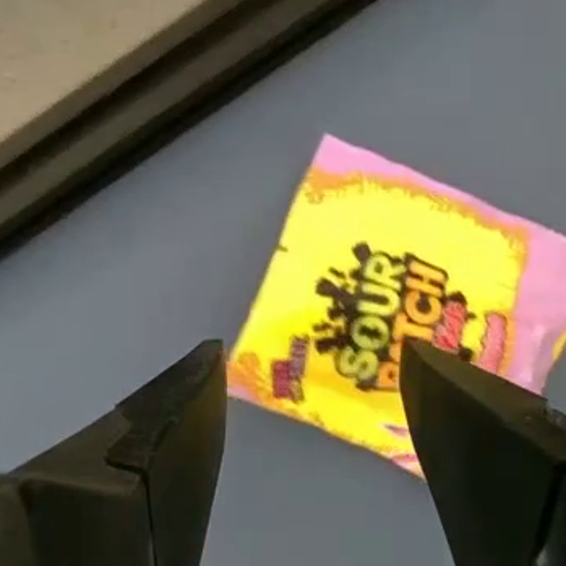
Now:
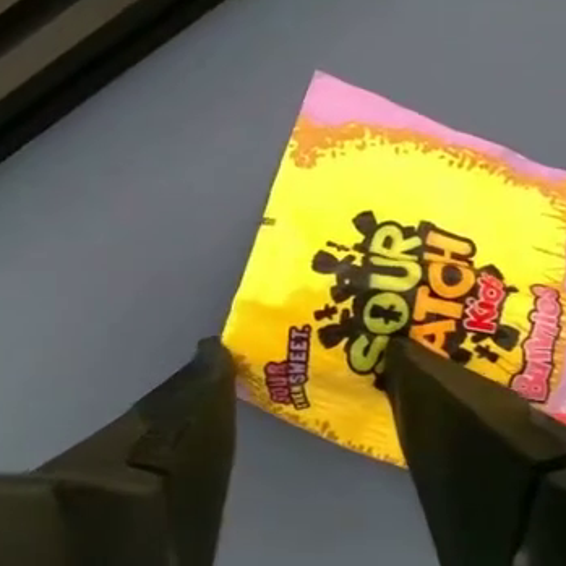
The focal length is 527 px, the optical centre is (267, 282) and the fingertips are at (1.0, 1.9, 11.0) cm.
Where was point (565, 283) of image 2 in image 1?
[512, 311]
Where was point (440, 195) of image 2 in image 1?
[422, 232]
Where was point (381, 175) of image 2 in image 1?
[376, 214]
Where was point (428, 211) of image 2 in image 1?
[412, 245]
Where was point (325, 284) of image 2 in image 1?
[323, 305]
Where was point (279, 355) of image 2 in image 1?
[283, 358]
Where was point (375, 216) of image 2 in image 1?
[369, 246]
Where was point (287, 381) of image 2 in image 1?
[288, 381]
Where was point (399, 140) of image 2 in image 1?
[390, 187]
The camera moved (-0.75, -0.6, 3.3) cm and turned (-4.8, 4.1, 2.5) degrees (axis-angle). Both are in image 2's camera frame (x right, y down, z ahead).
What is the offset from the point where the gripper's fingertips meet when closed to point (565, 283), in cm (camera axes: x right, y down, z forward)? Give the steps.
In image 1: (512, 311)
Lens distortion: small
Without the rotation = (512, 311) rotated by (4.8, -4.1, -2.5) degrees = (468, 257)
Parallax in x = 468 - 565 = -97 px
Pixels from centre = 468 - 267 = 201 px
Depth = (focal length * move right - pixels from centre * move ahead) / parallax = (527 * (-0.75) - 201 * 3.3) / (-97) = (-395.25 - 663.3) / (-97) = -1058.55 / (-97) = 10.9 cm
Right of the camera = (x - centre x) * depth / focal length = (565 - 267) * 10.9 / 527 = 6.2 cm
Down from the camera = (y - centre y) * depth / focal length = (283 - 282) * 10.9 / 527 = 0.0 cm
Offset = (right, down, depth) - fingertips = (6.2, 0.0, 10.9) - (1.0, 1.9, 11.0) = (5.2, -1.9, -0.1) cm
Between the fingers? no
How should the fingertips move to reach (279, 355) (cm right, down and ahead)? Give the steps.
In image 1: (283, 358)
Lens distortion: small
Without the rotation = (283, 358) rotated by (4.8, -4.1, -2.5) degrees = (248, 313)
Parallax in y = 313 - 355 = -42 px
Pixels from centre = 313 - 282 = 31 px
Depth = (focal length * move down - pixels from centre * move ahead) / parallax = (527 * (-0.6) - 31 * 3.3) / (-42) = (-316.2 - 102.3) / (-42) = -418.5 / (-42) = 10.0 cm
Right of the camera = (x - centre x) * depth / focal length = (279 - 267) * 10.0 / 527 = 0.2 cm
Down from the camera = (y - centre y) * depth / focal length = (355 - 282) * 10.0 / 527 = 1.4 cm
Offset = (right, down, depth) - fingertips = (0.2, 1.4, 10.0) - (1.0, 1.9, 11.0) = (-0.8, -0.5, -1.0) cm
Between the fingers? yes
